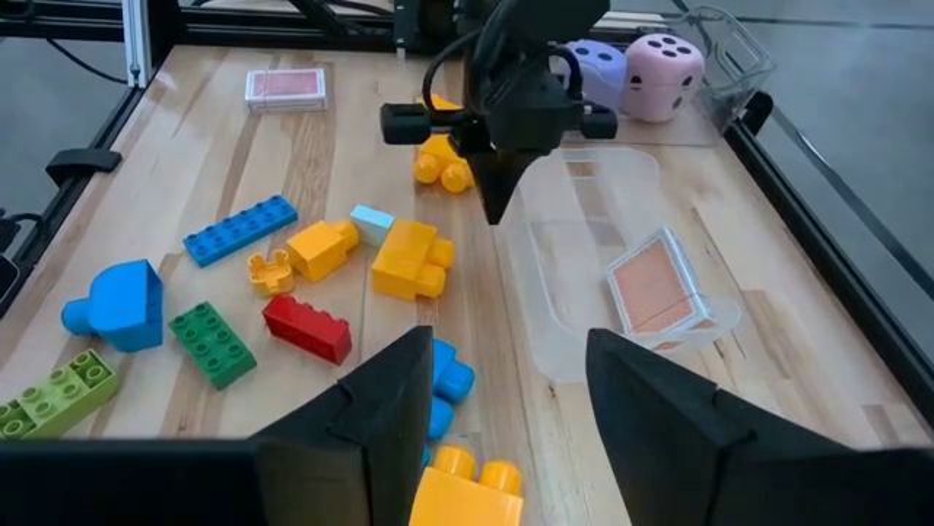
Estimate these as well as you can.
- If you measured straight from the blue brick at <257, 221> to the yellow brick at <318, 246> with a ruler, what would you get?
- About 81 mm.
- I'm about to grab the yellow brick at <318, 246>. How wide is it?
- About 41 mm.
